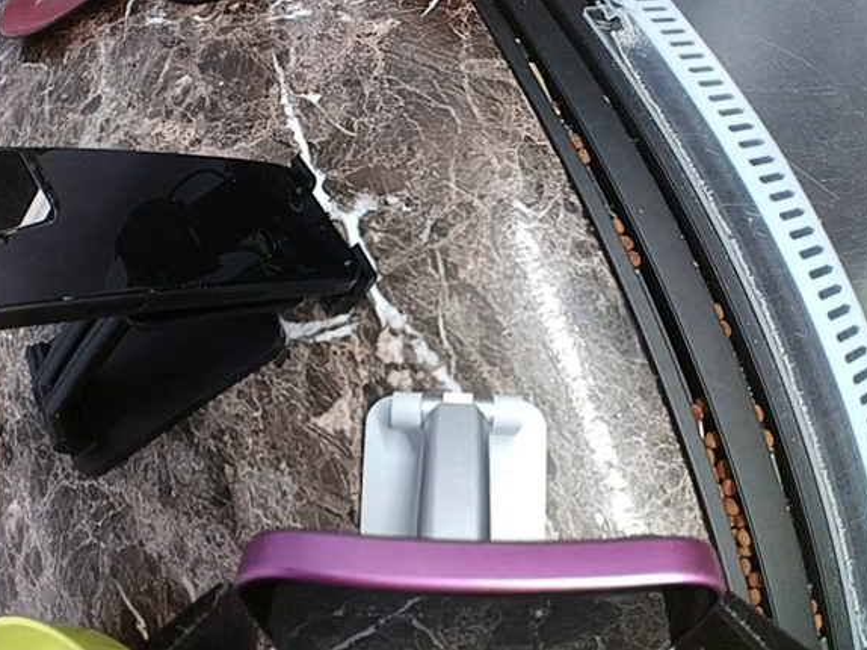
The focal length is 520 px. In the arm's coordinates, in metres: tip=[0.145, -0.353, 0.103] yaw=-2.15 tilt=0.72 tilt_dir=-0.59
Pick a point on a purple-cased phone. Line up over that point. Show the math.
Purple-cased phone: pixel (372, 617)
Spot straight below the gripper: (465, 614)
Gap right in the picture: about -0.013 m
Gap up in the picture: about 0.006 m
Picture right, in the arm's axes = (cos(yaw), sin(yaw)) = (cos(-2.15), sin(-2.15)) = (-0.547, -0.837)
Picture up, in the arm's axes = (-sin(yaw), cos(yaw)) = (0.837, -0.547)
Move = gap right * picture right + gap up * picture up = -0.013 * (-0.547, -0.837) + 0.006 * (0.837, -0.547) = (0.012, 0.008) m
Target = tip + move = (0.145, -0.353) + (0.012, 0.008) = (0.157, -0.345) m
Length of the move = sqrt(0.012^2 + 0.008^2) = 0.014 m
Already lined up (within 0.02 m)? 0.014 < 0.02, so yes
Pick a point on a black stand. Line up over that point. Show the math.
Black stand: pixel (118, 381)
Spot straight below the gripper: (465, 614)
Gap right in the picture: about -0.145 m
Gap up in the picture: about 0.064 m
Picture right, in the arm's axes = (cos(yaw), sin(yaw)) = (cos(-2.15), sin(-2.15)) = (-0.547, -0.837)
Picture up, in the arm's axes = (-sin(yaw), cos(yaw)) = (0.837, -0.547)
Move = gap right * picture right + gap up * picture up = -0.145 * (-0.547, -0.837) + 0.064 * (0.837, -0.547) = (0.133, 0.086) m
Target = tip + move = (0.145, -0.353) + (0.133, 0.086) = (0.278, -0.267) m
Length of the move = sqrt(0.133^2 + 0.086^2) = 0.158 m
Already lined up (within 0.02 m)? 0.158 >= 0.02, so no
